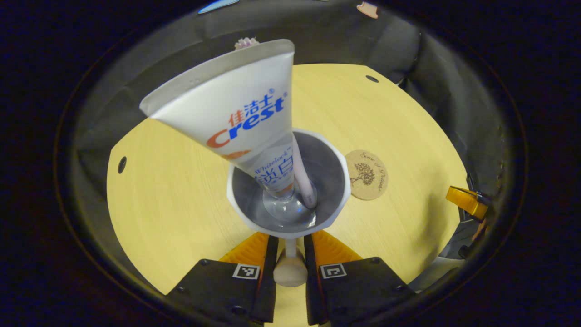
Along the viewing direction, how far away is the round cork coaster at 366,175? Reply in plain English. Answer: From where the picture was taken, the round cork coaster at 366,175 is about 24.6 centimeters away.
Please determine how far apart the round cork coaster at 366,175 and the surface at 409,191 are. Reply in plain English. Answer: The estimated distance from the surface at 409,191 to the round cork coaster at 366,175 is 12.5 centimeters.
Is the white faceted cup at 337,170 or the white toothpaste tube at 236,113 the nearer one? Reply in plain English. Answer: Weighing the white faceted cup at 337,170 against the white toothpaste tube at 236,113 for camera distance, the nearer is the white toothpaste tube.
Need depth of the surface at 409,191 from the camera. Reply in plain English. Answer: Along the camera's viewing axis, the surface at 409,191 is 23.1 centimeters out.
